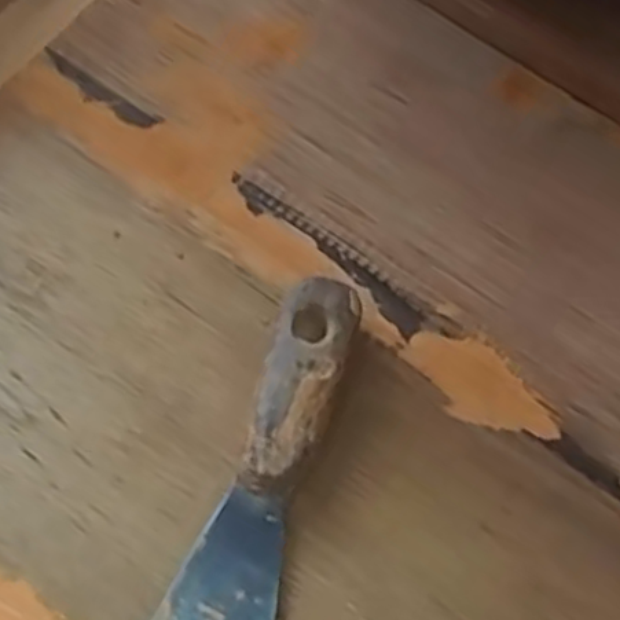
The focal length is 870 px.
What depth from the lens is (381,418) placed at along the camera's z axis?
315 mm

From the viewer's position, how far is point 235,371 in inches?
12.30

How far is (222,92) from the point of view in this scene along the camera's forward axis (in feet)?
1.19

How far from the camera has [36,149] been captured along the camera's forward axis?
34.1 centimetres

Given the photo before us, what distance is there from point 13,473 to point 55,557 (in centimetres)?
3.3

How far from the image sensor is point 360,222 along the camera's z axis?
1.134ft

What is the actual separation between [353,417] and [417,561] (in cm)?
5.4

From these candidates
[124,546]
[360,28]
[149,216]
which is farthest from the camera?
[360,28]

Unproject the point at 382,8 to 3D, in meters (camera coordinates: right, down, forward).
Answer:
(0.032, -0.134, 0.394)

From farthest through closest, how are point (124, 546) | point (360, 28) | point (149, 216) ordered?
point (360, 28) > point (149, 216) > point (124, 546)

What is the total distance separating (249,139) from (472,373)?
0.13 m

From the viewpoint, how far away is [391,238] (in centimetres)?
34.4

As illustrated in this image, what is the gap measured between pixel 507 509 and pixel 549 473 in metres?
0.02

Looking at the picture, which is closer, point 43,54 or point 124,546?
point 124,546

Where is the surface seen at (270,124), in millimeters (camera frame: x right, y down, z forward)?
(-17, -76, 358)

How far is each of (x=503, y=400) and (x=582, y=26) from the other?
0.546 ft

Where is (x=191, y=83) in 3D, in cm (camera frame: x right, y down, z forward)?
(-5.0, -9.5, 36.4)

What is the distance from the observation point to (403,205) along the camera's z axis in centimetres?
35.2

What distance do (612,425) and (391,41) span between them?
0.19 metres

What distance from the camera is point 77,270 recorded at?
0.33m

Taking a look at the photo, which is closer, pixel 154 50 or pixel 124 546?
pixel 124 546

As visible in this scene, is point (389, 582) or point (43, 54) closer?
point (389, 582)

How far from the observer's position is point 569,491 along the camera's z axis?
312 millimetres
